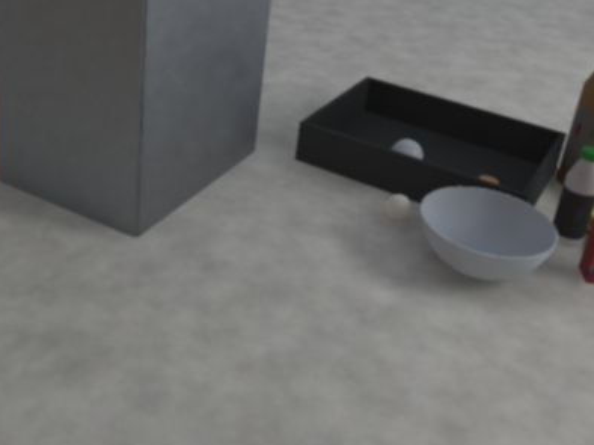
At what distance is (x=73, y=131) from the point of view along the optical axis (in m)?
1.134

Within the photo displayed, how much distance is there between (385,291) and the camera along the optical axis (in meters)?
1.137

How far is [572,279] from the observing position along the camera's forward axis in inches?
48.18

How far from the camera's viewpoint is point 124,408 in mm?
890

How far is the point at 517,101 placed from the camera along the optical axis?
181.9 centimetres

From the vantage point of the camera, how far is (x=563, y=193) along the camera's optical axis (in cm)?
127.8

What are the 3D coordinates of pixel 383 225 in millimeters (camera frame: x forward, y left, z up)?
(1288, -136, -3)

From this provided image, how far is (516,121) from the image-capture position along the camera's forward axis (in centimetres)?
152.7

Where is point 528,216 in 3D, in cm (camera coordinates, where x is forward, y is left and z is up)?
(125.0, -35.0, 1.2)

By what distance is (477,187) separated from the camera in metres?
1.277

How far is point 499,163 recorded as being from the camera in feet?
5.005

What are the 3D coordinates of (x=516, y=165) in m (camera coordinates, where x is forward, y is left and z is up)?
(1.529, -0.409, 0.110)
